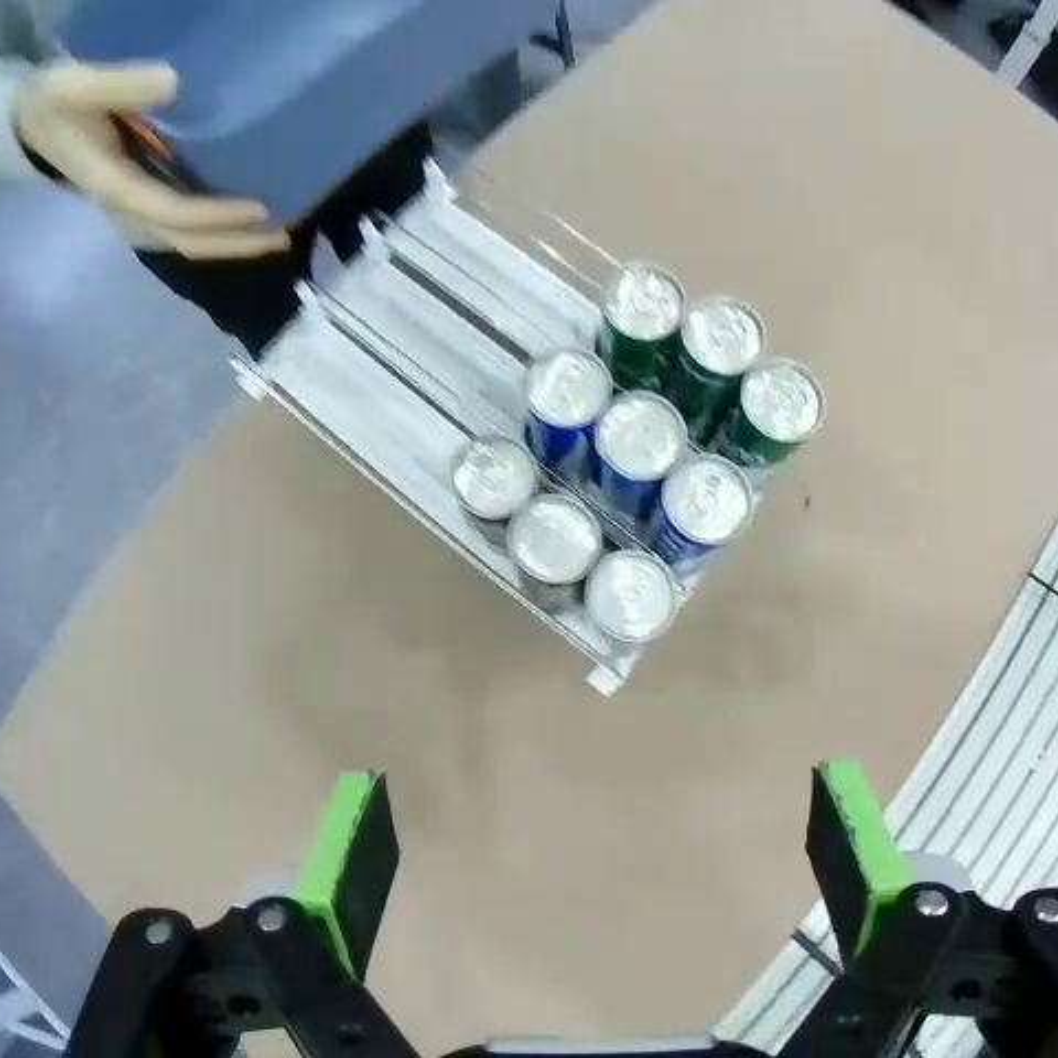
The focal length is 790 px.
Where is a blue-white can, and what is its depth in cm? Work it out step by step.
Pixel: (567, 384)
Endpoints: (528, 412), (598, 415)
Apparent span = √((598 − 528)² + (415 − 412)²) = 70 px
Real span ≈ 4.1 cm
Distance from the camera = focal length × real span / apparent span = 790 × 4.1 / 70 = 46.3 cm
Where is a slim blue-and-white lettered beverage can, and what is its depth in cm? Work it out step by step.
Pixel: (704, 505)
Endpoints: (667, 481), (726, 540)
Apparent span = √((726 − 667)² + (540 − 481)²) = 83 px
Real span ≈ 4.8 cm
Distance from the camera = focal length × real span / apparent span = 790 × 4.8 / 83 = 45.7 cm
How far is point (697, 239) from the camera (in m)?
0.639
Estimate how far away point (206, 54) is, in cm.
41.0
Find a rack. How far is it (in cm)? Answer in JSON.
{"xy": [402, 362], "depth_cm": 59.9}
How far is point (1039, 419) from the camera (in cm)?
62.6
